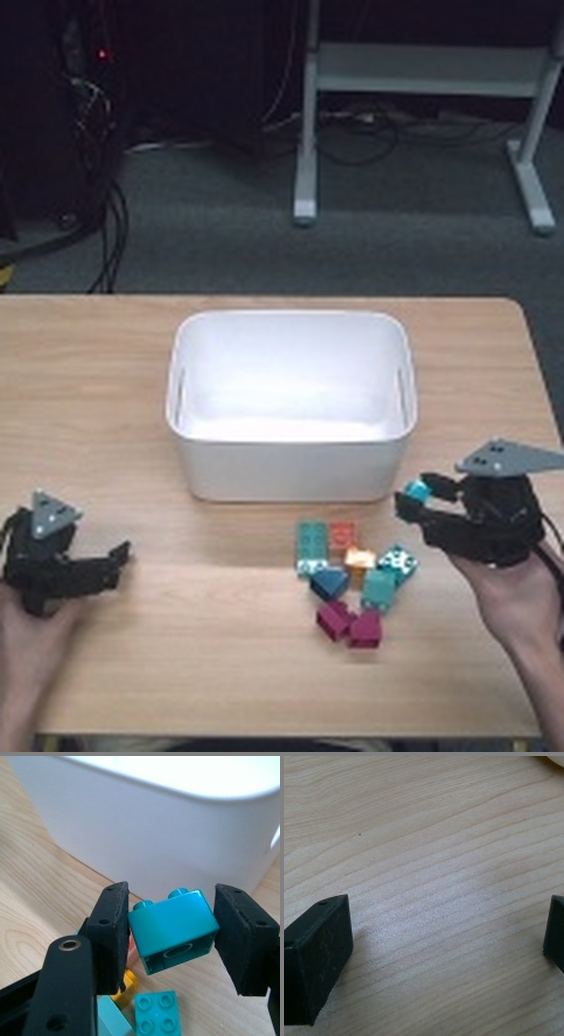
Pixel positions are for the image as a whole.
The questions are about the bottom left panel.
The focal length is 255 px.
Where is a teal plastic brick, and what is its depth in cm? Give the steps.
Location: (173, 928)
Edges: (135, 941), (212, 913)
Apparent span = √((212 − 135)² + (941 − 913)²) = 82 px
Real span ≈ 3.0 cm
Distance = focal length × real span ÷ apparent span = 255 × 3.0 ÷ 82 = 9.3 cm
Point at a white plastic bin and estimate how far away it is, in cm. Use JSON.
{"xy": [167, 826], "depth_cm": 14.6}
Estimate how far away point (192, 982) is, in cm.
21.3
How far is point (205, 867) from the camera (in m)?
0.16
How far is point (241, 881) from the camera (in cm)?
17.4
